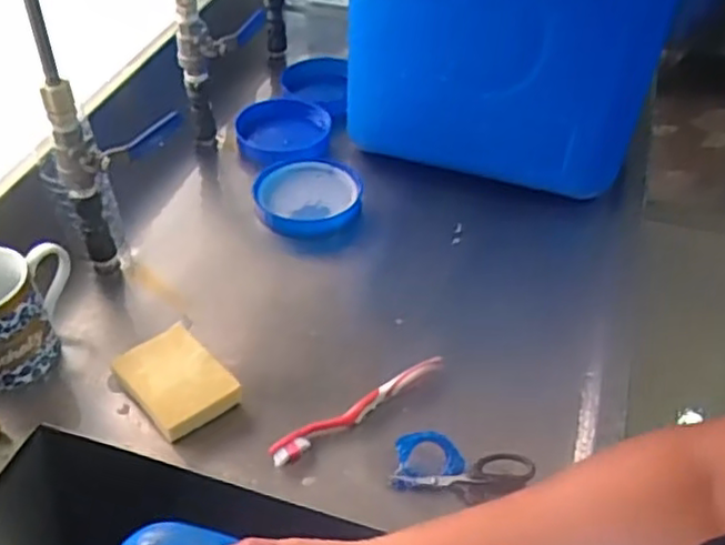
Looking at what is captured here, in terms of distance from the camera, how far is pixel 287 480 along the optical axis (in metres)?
0.592

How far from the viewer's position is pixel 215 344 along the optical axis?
0.699 m

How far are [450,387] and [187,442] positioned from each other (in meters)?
0.247

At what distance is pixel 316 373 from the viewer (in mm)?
681

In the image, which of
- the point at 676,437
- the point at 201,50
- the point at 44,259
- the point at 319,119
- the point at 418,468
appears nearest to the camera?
the point at 676,437

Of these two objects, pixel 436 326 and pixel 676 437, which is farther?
pixel 436 326

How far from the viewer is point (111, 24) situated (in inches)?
54.91

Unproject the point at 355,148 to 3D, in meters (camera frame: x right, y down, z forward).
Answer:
(-0.010, -0.157, 0.960)

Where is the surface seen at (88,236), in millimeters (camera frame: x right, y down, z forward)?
(-282, -36, 748)

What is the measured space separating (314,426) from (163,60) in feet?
1.672

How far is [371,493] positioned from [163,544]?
7.01 inches

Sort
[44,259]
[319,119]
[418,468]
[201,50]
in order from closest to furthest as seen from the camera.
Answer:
[418,468] < [44,259] < [201,50] < [319,119]

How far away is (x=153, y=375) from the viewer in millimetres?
629

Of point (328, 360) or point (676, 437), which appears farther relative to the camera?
point (328, 360)

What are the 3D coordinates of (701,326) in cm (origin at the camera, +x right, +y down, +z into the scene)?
(94.3, 15.7, 212.0)

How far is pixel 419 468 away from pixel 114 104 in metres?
0.609

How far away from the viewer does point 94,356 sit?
738 millimetres

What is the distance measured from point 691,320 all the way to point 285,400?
1.683 m

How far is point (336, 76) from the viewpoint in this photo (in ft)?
3.454

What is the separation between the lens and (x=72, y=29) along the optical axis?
56.64 inches

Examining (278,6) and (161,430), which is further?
(278,6)

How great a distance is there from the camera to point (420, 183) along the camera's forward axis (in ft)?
2.893

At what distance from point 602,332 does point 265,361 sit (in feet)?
1.155
